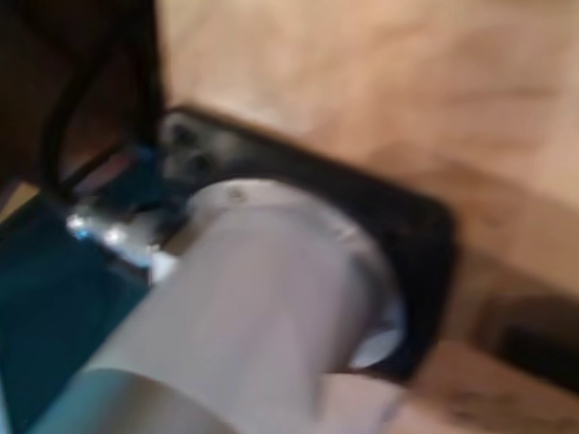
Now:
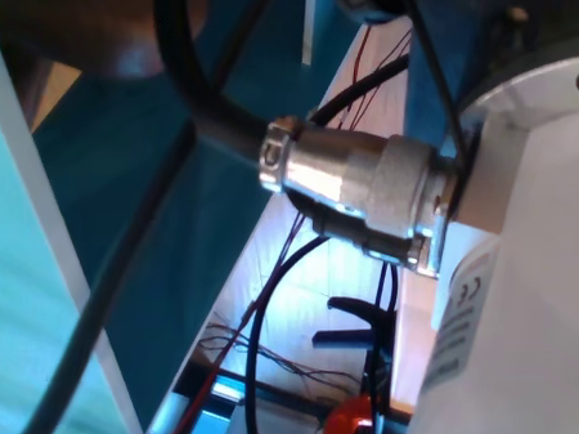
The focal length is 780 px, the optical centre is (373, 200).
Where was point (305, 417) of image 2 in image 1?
out of view
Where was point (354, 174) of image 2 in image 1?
[122, 228]
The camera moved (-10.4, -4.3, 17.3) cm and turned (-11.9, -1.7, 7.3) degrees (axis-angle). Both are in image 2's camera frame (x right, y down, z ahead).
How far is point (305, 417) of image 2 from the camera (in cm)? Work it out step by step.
In image 1: out of view, so can't triangulate
Depth ~ 252.0 cm
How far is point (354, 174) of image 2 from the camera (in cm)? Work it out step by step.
In image 1: (122, 228)
Lens distortion: small
With the camera's turn undone = (122, 228) rotated by (11.9, 1.7, -7.3) degrees = (140, 96)
Shift in x = 140 - 354 = -214 px
Pixels from centre = 140 - 373 = -233 px
Depth = (focal length * move right - pixels from centre * move ahead) / shift = (780 * (-10.4) - (-233) * 17.3) / (-214) = (-8112 - (-4030.9)) / (-214) = -4081.1 / (-214) = 19.1 cm
